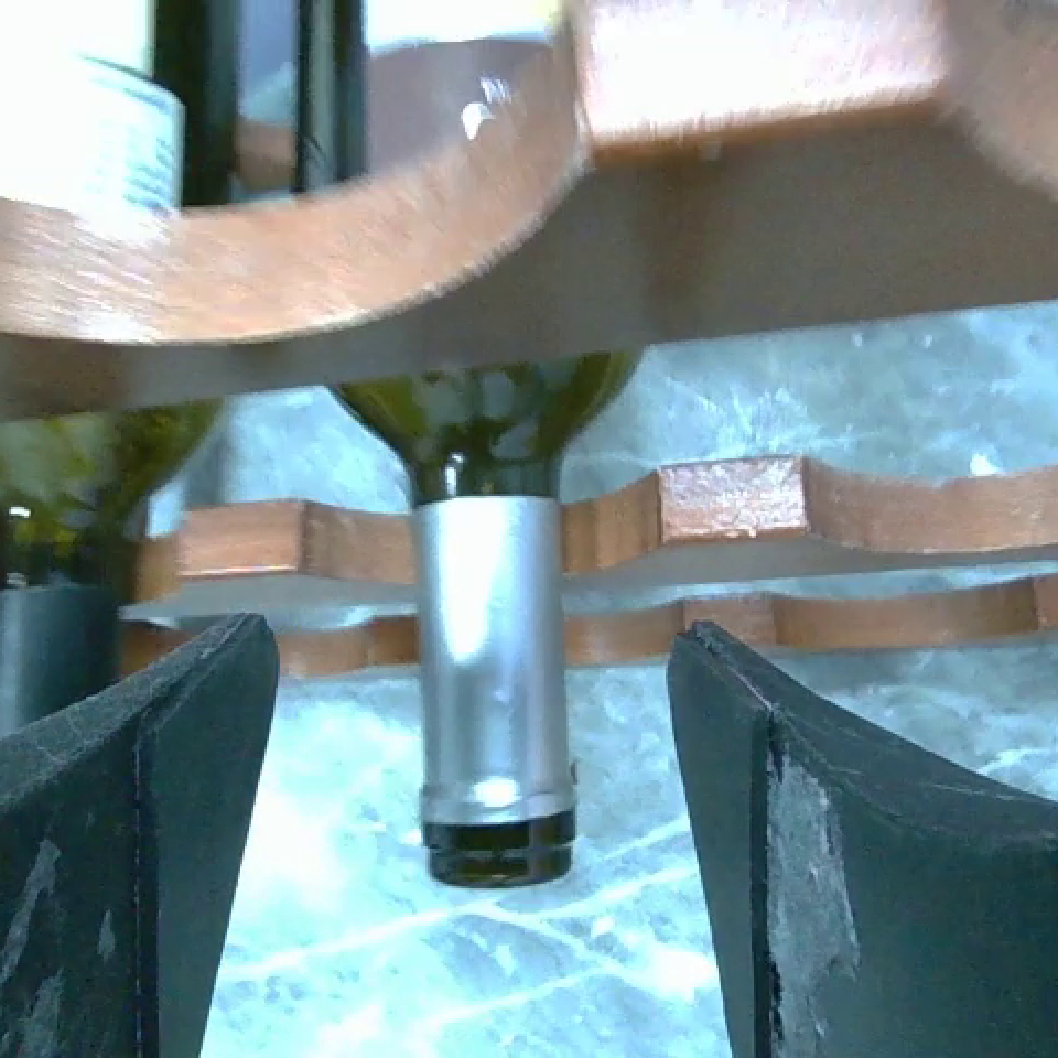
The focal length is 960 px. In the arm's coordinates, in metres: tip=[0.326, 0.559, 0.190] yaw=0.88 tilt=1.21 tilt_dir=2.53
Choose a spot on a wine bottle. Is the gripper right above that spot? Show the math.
Wine bottle: pixel (40, 122)
Where the gripper would land: (503, 671)
Error right in the picture ≈ -0.085 m
Error up in the picture ≈ 0.104 m
Picture right, in the arm's axes = (cos(yaw), sin(yaw)) = (cos(0.88), sin(0.88)) = (0.637, 0.771)
Picture up, in the arm's axes = (-sin(yaw), cos(yaw)) = (-0.771, 0.637)
Move = error right * picture right + error up * picture up = -0.085 * (0.637, 0.771) + 0.104 * (-0.771, 0.637) = (-0.134, 0.001) m
New position = tip + move = (0.326, 0.559) + (-0.134, 0.001) = (0.192, 0.560) m
Length of the move = sqrt((-0.134)^2 + 0.001^2) = 0.134 m
Lined up (within 0.02 m)? 0.134 >= 0.02, so no
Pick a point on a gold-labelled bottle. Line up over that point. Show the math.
Gold-labelled bottle: pixel (481, 428)
Where the gripper would land: (503, 671)
Error right in the picture ≈ -0.002 m
Error up in the picture ≈ 0.044 m
Picture right, in the arm's axes = (cos(yaw), sin(yaw)) = (cos(0.88), sin(0.88)) = (0.637, 0.771)
Picture up, in the arm's axes = (-sin(yaw), cos(yaw)) = (-0.771, 0.637)
Move = error right * picture right + error up * picture up = -0.002 * (0.637, 0.771) + 0.044 * (-0.771, 0.637) = (-0.035, 0.026) m
New position = tip + move = (0.326, 0.559) + (-0.035, 0.026) = (0.291, 0.585) m
Length of the move = sqrt((-0.035)^2 + 0.026^2) = 0.044 m
Lined up to begin with (within 0.02 m)? 0.044 >= 0.02, so no
